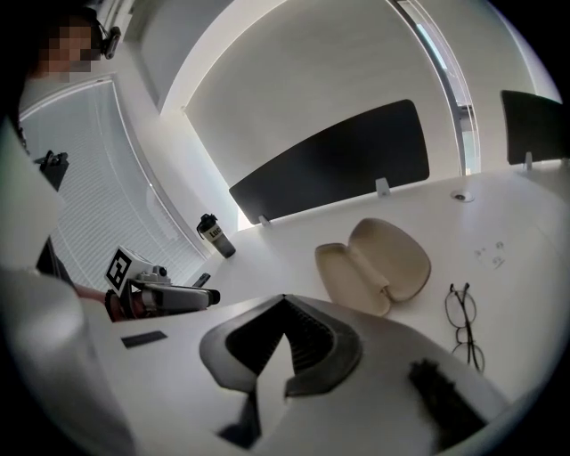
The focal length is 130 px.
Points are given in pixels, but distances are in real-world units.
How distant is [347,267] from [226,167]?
880mm

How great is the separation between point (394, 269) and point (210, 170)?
1.05 meters

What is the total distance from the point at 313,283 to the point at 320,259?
0.162 ft

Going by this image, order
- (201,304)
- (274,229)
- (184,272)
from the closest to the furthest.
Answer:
(201,304) → (274,229) → (184,272)

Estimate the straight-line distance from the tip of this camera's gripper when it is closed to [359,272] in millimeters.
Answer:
162

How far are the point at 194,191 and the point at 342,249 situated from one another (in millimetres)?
875

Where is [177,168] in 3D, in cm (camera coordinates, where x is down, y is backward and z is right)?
(-35.7, -65.2, -66.7)

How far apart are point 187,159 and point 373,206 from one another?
1.03 metres

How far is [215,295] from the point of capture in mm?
181

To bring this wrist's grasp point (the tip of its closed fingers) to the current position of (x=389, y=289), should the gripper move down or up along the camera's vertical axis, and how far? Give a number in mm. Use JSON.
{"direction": "down", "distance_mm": 36}

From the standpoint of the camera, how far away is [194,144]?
0.73 m

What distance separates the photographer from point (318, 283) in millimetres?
246

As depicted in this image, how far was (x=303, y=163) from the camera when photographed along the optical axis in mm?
424

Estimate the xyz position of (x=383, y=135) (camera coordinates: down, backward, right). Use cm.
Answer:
(-24.9, -27.7, 26.3)

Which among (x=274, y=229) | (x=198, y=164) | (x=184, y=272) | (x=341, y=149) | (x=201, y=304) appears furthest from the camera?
(x=198, y=164)

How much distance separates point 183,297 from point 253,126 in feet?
2.45

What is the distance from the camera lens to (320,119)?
46.6cm

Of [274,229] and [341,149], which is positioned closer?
[341,149]

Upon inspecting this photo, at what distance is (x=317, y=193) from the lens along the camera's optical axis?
471 mm

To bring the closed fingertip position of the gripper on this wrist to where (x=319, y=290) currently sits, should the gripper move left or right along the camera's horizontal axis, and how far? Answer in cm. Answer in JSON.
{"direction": "right", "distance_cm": 6.7}

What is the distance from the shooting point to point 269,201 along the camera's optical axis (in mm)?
584

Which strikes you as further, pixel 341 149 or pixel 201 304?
pixel 341 149

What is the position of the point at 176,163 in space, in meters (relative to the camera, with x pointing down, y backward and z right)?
(-0.393, -0.647, -0.678)

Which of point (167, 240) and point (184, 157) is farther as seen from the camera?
point (184, 157)

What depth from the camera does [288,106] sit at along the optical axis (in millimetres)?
475

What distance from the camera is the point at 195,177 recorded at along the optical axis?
29.07 inches

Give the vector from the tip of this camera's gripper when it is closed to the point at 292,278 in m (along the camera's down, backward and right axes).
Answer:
(0.062, -0.183, 0.020)
